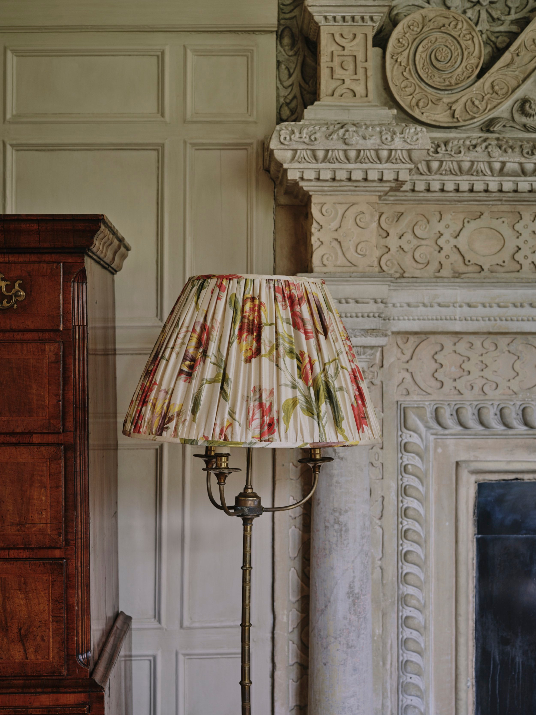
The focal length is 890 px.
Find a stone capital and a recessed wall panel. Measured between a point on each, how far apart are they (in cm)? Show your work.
Stone capital: at (344, 156), depth ~ 211.4 cm
Recessed wall panel: at (99, 194), depth ~ 228.8 cm
Difference in the image plane ~ 61.9 cm
Depth difference = 228.8 - 211.4 = 17.4 cm
Distance = sqrt(difference in the image plane**2 + depth difference**2) = sqrt(61.9**2 + 17.4**2) = 64.3 cm
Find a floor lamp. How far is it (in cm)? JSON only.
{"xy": [251, 389], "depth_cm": 165.3}
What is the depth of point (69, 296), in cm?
186.2
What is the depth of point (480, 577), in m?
2.31
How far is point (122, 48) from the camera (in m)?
2.28
